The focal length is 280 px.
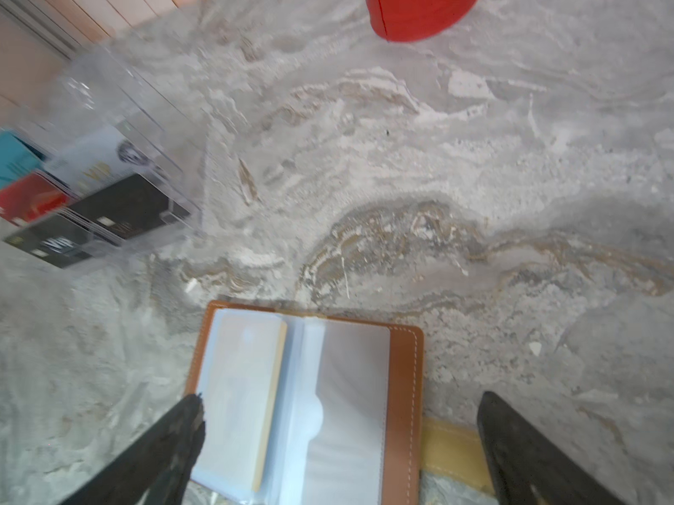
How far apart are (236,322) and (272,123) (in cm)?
16.9

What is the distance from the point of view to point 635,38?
0.533ft

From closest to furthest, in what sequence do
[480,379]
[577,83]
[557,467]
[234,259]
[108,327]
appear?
[557,467] < [480,379] < [577,83] < [234,259] < [108,327]

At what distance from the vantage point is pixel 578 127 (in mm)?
160

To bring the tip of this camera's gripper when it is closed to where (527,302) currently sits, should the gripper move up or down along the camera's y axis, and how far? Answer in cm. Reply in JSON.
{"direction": "up", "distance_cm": 2.5}

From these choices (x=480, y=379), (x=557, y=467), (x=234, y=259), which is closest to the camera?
(x=557, y=467)

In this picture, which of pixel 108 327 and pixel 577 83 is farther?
pixel 108 327

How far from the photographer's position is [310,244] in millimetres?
205

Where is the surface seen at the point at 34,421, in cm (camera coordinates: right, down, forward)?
(-27.5, 14.4, 26.0)

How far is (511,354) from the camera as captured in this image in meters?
0.141

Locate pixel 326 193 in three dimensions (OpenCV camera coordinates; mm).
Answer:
(-8, -42, 213)

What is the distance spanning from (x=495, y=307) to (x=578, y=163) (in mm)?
90

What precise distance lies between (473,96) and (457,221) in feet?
0.286

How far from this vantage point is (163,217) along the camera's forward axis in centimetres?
25.8

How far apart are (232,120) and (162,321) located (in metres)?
0.188

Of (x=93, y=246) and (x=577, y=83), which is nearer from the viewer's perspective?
(x=577, y=83)

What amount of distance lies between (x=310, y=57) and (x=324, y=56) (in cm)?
1.6

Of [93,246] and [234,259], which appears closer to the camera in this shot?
[234,259]

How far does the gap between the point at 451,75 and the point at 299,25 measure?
179mm

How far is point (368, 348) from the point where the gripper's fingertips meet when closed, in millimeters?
64

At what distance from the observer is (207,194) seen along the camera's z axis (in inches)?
10.39

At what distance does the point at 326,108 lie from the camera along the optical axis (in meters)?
0.239

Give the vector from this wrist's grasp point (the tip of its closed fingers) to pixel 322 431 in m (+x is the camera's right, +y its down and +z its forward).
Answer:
(-0.007, 0.040, 0.058)

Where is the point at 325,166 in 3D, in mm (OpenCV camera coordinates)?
(-9, -63, 221)

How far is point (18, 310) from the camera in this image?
327 millimetres

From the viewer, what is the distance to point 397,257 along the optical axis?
7.00 inches

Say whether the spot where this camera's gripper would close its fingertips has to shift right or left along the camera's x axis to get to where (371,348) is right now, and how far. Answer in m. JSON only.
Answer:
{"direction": "right", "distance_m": 0.019}
